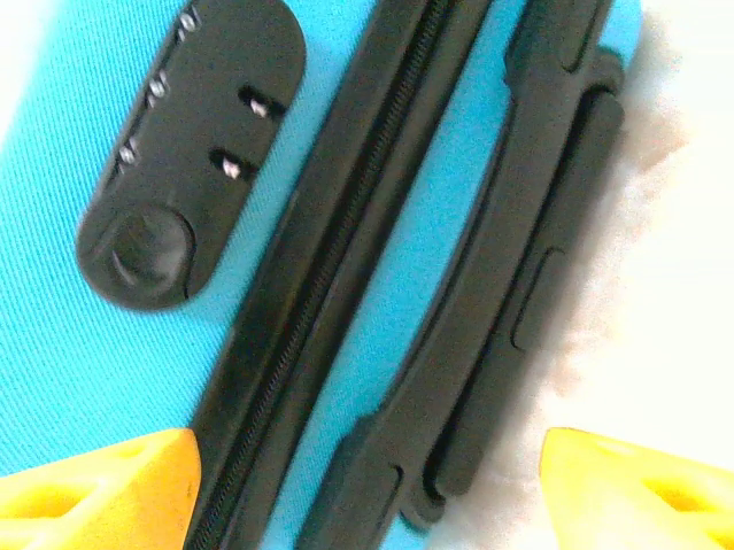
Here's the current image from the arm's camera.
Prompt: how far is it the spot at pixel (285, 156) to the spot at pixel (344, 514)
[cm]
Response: 10.3

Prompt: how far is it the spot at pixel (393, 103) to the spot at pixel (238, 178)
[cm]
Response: 5.0

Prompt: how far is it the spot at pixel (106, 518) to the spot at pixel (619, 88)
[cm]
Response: 20.7

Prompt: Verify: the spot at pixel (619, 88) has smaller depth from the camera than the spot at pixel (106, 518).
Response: no

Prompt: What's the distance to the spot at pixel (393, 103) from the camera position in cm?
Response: 12.7

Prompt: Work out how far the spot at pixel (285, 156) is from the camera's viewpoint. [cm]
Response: 12.0

